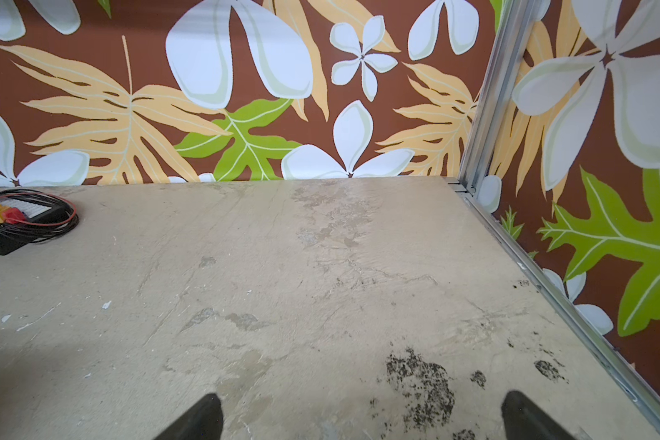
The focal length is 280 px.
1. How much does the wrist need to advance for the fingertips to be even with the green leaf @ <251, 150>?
about 40.6 centimetres
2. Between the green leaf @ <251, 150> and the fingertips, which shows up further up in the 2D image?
the green leaf @ <251, 150>
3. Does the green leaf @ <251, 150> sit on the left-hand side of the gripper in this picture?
yes
